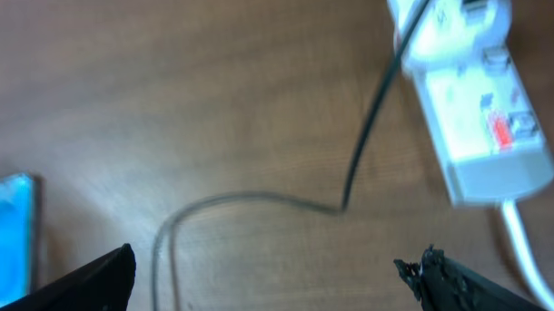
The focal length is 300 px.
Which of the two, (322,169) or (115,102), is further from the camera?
(115,102)

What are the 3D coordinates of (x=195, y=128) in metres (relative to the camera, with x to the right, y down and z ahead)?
(-0.079, -0.027, 0.288)

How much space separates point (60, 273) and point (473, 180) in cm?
36.4

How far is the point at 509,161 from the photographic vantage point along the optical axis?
0.20m

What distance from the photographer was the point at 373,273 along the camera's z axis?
223 mm

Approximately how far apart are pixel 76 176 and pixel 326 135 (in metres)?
0.26

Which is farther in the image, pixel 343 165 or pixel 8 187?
pixel 8 187

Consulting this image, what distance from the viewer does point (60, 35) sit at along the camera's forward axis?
1.190 feet

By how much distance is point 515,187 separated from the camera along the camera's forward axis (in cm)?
19.8

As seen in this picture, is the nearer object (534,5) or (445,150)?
(445,150)

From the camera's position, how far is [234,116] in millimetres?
282

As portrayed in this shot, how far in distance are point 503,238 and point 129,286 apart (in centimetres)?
24.3

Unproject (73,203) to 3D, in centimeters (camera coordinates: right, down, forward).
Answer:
(-20.6, 4.9, 29.5)

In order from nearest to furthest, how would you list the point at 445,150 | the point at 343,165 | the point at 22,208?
the point at 445,150 → the point at 343,165 → the point at 22,208

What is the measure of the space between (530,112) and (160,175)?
0.31 metres

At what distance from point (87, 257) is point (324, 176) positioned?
0.769 feet

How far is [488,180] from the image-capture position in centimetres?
20.2

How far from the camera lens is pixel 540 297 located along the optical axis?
0.19 metres

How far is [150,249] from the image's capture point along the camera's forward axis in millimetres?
265

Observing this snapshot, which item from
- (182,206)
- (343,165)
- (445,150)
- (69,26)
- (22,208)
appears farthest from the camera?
(69,26)

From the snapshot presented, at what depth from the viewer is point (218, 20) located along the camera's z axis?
0.32 meters

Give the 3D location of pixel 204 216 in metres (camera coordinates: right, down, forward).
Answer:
(-0.064, 0.054, 0.262)

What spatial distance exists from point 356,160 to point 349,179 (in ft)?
0.06
